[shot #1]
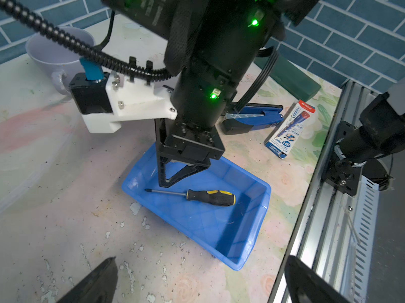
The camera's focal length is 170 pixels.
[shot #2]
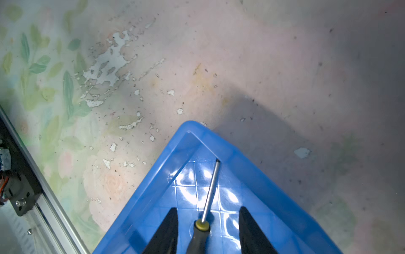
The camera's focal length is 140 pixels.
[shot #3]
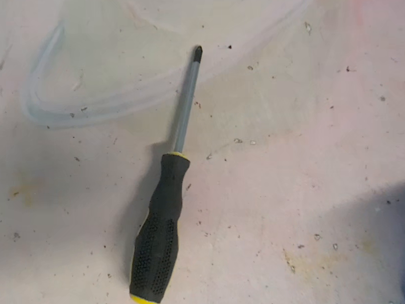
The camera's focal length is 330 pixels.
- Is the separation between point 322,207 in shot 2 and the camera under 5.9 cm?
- no
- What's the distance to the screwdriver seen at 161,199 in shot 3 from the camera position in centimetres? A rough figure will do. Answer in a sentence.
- It's 20 cm away.
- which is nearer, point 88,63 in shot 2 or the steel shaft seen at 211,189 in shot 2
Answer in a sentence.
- The steel shaft seen at 211,189 in shot 2 is nearer.
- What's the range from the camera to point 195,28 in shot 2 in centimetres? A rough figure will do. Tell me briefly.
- Somewhere near 15 cm.
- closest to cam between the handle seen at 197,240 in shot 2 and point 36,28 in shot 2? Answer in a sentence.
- I'd say the handle seen at 197,240 in shot 2.
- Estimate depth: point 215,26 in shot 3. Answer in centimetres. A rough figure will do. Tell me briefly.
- Depth: 24 cm.
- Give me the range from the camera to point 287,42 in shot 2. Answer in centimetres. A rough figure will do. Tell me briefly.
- Somewhere near 13 cm.
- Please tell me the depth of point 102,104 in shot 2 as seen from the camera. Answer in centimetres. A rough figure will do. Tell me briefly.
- 19 cm, roughly.
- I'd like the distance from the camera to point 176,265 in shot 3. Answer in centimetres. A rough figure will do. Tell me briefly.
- Roughly 21 cm from the viewpoint.
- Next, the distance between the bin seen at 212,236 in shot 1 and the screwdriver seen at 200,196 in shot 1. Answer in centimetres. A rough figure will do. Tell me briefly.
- approx 6 cm
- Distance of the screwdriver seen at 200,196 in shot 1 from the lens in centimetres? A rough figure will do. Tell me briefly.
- Somewhere near 29 cm.
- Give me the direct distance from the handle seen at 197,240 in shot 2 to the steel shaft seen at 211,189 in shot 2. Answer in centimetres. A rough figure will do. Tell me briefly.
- Approximately 5 cm.
